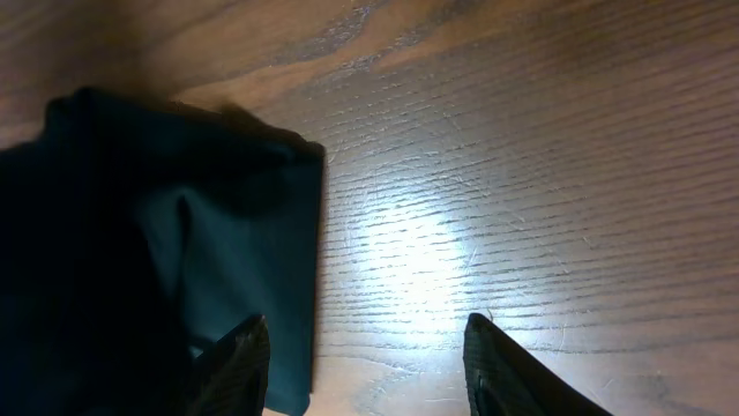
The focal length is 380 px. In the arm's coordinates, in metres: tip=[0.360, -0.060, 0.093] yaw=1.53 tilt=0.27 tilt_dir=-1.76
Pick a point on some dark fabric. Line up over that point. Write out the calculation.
Dark fabric: at (159, 206)
Going straight down, the gripper lands at: (422, 199)
Offset right in the picture ≈ -0.154 m
Offset up in the picture ≈ -0.016 m
Picture right, in the arm's axes = (cos(yaw), sin(yaw)) = (cos(1.53), sin(1.53)) = (0.041, 0.999)
Picture up, in the arm's axes = (-sin(yaw), cos(yaw)) = (-0.999, 0.041)
Move = offset right × picture right + offset up × picture up = -0.154 × (0.041, 0.999) + (-0.016) × (-0.999, 0.041) = (0.010, -0.155) m
New position = tip + move = (0.360, -0.060) + (0.010, -0.155) = (0.370, -0.215) m
Distance to move = √(0.010² + (-0.155)²) = 0.155 m
Lined up before the move (within 0.02 m)? 0.155 ≥ 0.02, so no
